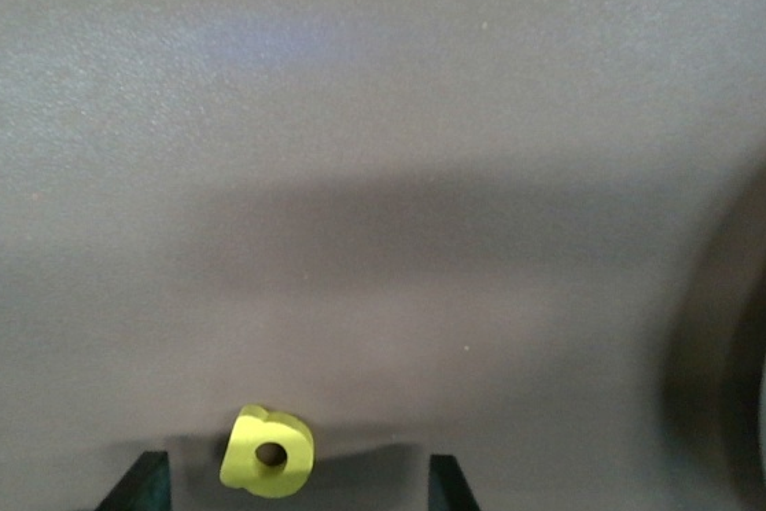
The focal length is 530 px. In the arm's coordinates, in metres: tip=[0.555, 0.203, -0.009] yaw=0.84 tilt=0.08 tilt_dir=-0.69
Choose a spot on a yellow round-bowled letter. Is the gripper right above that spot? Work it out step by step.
Yellow round-bowled letter: pixel (268, 453)
Spot straight below the gripper: (303, 474)
Offset right in the picture ~ -0.011 m
Offset up in the picture ~ 0.008 m
Picture right, in the arm's axes = (cos(yaw), sin(yaw)) = (cos(0.84), sin(0.84)) = (0.667, 0.745)
Picture up, in the arm's axes = (-sin(yaw), cos(yaw)) = (-0.745, 0.667)
Move = offset right * picture right + offset up * picture up = -0.011 * (0.667, 0.745) + 0.008 * (-0.745, 0.667) = (-0.013, -0.003) m
Goal = tip + move = (0.555, 0.203) + (-0.013, -0.003) = (0.542, 0.200) m
Distance to move = sqrt((-0.013)**2 + (-0.003)**2) = 0.013 m
Lined up (within 0.02 m)? 0.013 < 0.02, so yes
